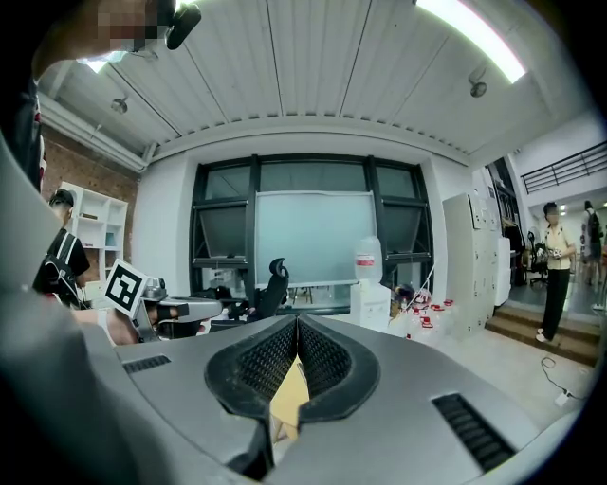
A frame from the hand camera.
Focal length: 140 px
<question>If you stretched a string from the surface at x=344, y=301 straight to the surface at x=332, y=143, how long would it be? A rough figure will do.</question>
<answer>Approx. 2.1 m.</answer>
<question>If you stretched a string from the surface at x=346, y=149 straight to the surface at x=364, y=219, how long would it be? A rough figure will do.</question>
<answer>Approx. 1.0 m.</answer>
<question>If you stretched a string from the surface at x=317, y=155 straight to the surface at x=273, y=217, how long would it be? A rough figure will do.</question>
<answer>Approx. 1.0 m.</answer>
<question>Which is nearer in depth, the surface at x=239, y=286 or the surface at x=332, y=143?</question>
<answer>The surface at x=332, y=143.</answer>
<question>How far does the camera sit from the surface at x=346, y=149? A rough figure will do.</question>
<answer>Approx. 1.7 m.</answer>
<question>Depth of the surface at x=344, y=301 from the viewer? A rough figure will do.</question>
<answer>Approx. 1.8 m.</answer>
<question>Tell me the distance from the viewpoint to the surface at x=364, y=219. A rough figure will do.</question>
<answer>Approx. 1.8 m.</answer>
